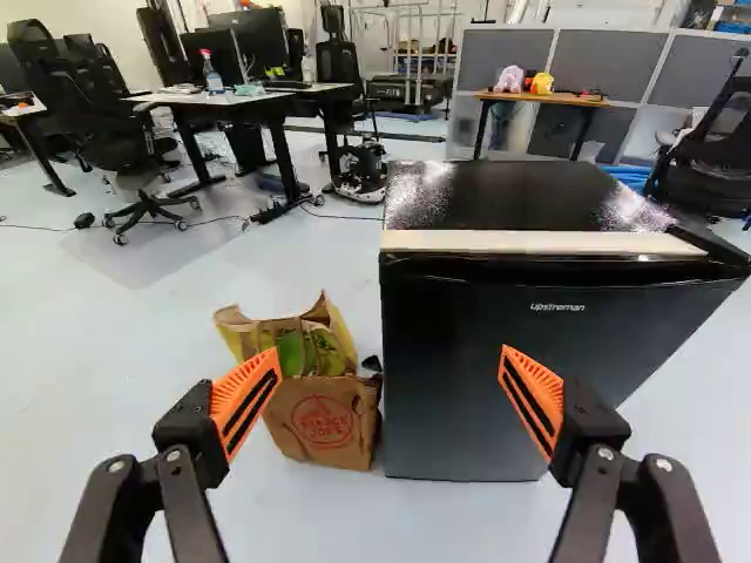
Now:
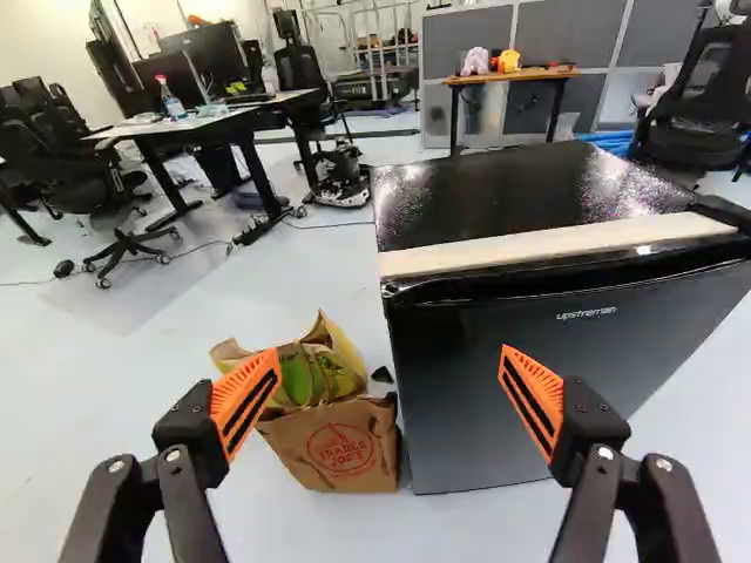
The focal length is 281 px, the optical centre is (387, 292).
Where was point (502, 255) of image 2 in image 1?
[490, 245]
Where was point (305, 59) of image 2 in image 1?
[345, 54]
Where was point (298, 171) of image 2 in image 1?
[322, 161]
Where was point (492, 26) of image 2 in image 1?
[531, 47]
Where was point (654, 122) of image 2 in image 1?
[673, 161]
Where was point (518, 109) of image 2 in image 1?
[544, 131]
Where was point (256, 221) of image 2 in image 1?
[274, 202]
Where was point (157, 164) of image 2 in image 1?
[188, 135]
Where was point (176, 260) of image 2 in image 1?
[193, 228]
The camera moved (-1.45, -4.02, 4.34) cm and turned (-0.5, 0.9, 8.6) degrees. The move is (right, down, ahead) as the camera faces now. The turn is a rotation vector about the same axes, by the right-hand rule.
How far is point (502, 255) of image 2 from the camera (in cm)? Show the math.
In image 1: (490, 245)
Lens distortion: small
Without the rotation = (490, 245) rotated by (0.5, -0.9, -8.6) degrees = (477, 228)
Disparity in y = 228 - 255 = -27 px
Pixels from centre = 228 - 292 = -64 px
Depth = (focal length * move down - pixels from centre * move ahead) / disparity = (281 * (-4.02) - (-64) * 4.34) / (-27) = (-1129.62 - (-277.76)) / (-27) = -851.86 / (-27) = 31.6 cm
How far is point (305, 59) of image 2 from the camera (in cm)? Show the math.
In image 1: (345, 54)
Lens distortion: small
Without the rotation = (345, 54) rotated by (0.5, -0.9, -8.6) degrees = (304, 58)
Disparity in x = 304 - 305 = -1 px, too small to triangulate
Depth by eye ~ 207.1 cm
